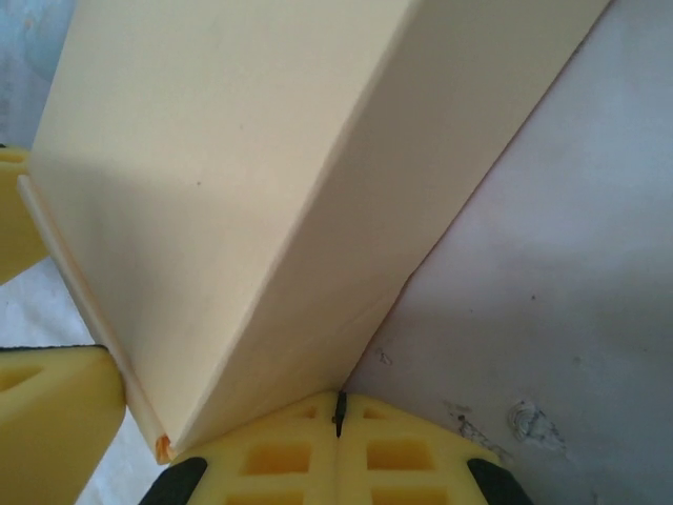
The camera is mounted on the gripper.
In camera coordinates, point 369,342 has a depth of 3.6 in.
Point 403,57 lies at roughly 1.9 in from the camera.
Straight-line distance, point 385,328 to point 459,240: 1.0 in.
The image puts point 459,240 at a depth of 3.2 in.
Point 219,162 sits 2.6 in from the camera.
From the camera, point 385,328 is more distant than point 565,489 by 0.9 in.
